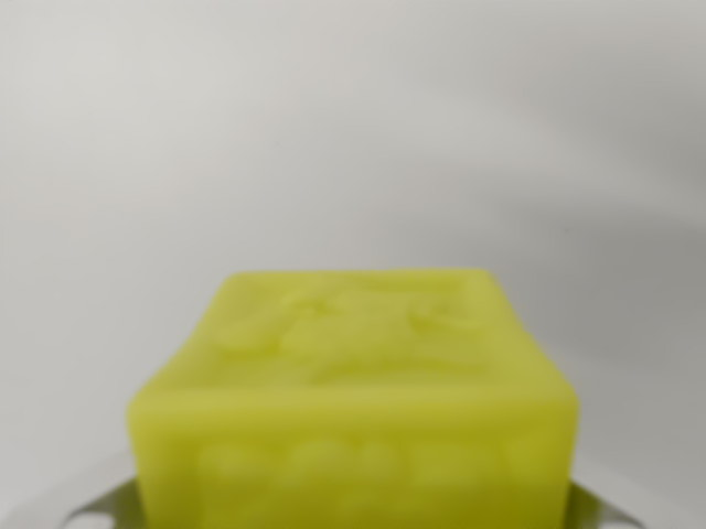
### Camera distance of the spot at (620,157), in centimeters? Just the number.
26.1

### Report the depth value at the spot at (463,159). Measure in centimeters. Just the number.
26.3

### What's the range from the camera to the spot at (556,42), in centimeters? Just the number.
24.8

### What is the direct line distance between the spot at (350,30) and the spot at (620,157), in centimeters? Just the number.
13.7

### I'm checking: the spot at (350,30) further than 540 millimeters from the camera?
no

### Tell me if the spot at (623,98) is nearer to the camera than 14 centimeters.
no

